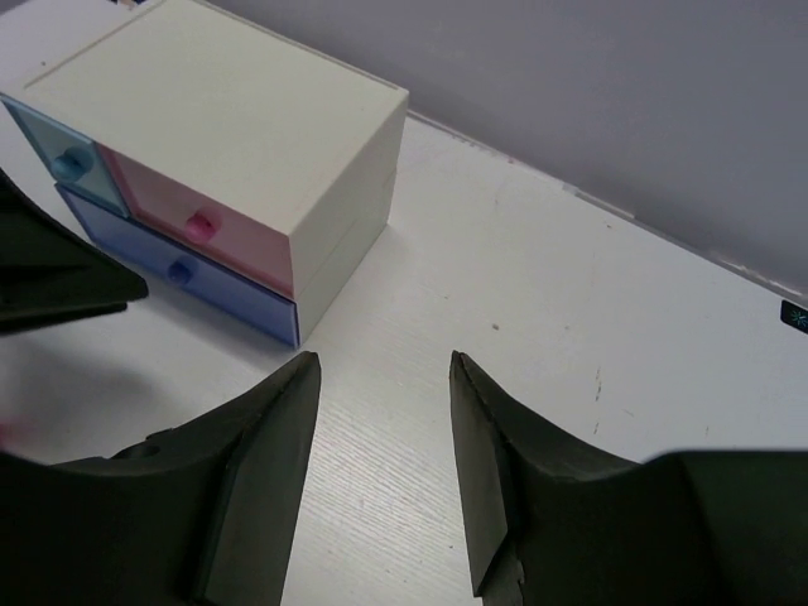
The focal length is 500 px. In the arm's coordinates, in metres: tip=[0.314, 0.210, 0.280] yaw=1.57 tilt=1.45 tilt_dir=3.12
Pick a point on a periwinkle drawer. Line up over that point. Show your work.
Periwinkle drawer: at (195, 274)
Going straight down, the gripper lands at: (349, 518)
Offset right in the picture ≈ -0.142 m
Offset up in the picture ≈ 0.179 m
Picture right, in the arm's axes = (cos(yaw), sin(yaw)) = (cos(1.57), sin(1.57)) = (0.001, 1.000)
Picture up, in the arm's axes = (-sin(yaw), cos(yaw)) = (-1.000, 0.001)
Move = offset right × picture right + offset up × picture up = -0.142 × (0.001, 1.000) + 0.179 × (-1.000, 0.001) = (-0.179, -0.142) m
New position = tip + move = (0.314, 0.210) + (-0.179, -0.142) = (0.135, 0.068) m
Distance to move = √((-0.179)² + (-0.142)²) = 0.228 m
Lined up already (within 0.02 m)? 0.228 ≥ 0.02, so no
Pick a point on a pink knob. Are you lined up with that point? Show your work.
Pink knob: at (200, 227)
Going straight down, the gripper lands at: (349, 518)
Offset right in the picture ≈ -0.117 m
Offset up in the picture ≈ 0.161 m
Picture right, in the arm's axes = (cos(yaw), sin(yaw)) = (cos(1.57), sin(1.57)) = (0.001, 1.000)
Picture up, in the arm's axes = (-sin(yaw), cos(yaw)) = (-1.000, 0.001)
Move = offset right × picture right + offset up × picture up = -0.117 × (0.001, 1.000) + 0.161 × (-1.000, 0.001) = (-0.161, -0.117) m
New position = tip + move = (0.314, 0.210) + (-0.161, -0.117) = (0.153, 0.093) m
Distance to move = √((-0.161)² + (-0.117)²) = 0.199 m
Lined up (within 0.02 m)? 0.199 ≥ 0.02, so no
